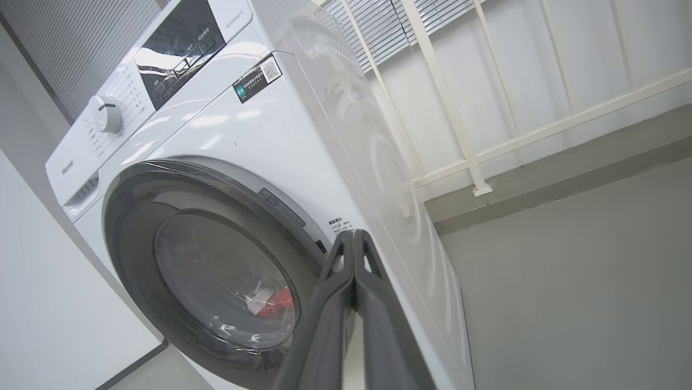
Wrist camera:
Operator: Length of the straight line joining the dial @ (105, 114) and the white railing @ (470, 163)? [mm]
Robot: 1223
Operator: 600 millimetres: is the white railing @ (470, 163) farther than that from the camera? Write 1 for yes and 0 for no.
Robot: 1
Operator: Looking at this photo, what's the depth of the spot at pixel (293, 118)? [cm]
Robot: 31.8
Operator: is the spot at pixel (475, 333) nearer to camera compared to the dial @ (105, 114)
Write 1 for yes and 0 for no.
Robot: 0
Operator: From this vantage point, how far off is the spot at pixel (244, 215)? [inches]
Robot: 14.0
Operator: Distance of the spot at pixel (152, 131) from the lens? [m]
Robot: 0.365
